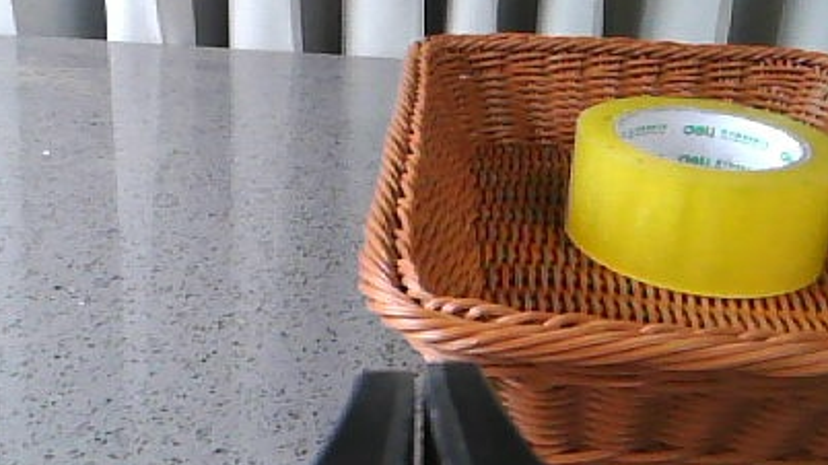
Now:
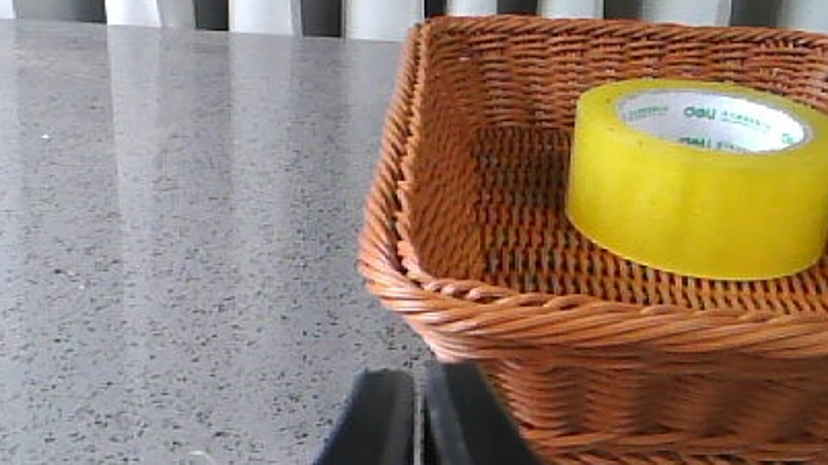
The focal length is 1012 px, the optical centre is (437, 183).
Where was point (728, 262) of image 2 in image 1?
[727, 279]
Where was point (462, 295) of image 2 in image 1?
[462, 313]
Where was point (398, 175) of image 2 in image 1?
[398, 193]
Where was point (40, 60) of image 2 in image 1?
[41, 75]
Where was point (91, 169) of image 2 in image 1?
[92, 184]
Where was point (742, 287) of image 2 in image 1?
[741, 304]
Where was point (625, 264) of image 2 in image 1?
[624, 281]
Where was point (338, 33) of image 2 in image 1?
[339, 50]
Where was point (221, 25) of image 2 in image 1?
[222, 42]
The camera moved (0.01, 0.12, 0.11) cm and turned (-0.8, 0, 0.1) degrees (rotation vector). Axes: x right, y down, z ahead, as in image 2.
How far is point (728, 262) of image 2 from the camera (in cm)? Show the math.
Match in image 1: (727, 279)
Lens distortion: small
Corrected for the turn = (727, 279) rotated by (0.8, 0, -0.1) degrees = (727, 264)
Shift in y = 264 − 262 = 2 px, too small to triangulate
Depth by eye ≈ 41.2 cm
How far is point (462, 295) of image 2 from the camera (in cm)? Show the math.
Match in image 1: (462, 313)
Lens distortion: small
Corrected for the turn = (462, 313) rotated by (0.8, 0, -0.1) degrees = (462, 299)
Shift in y = 299 − 295 = 4 px, too small to triangulate
Depth by eye ≈ 27.4 cm
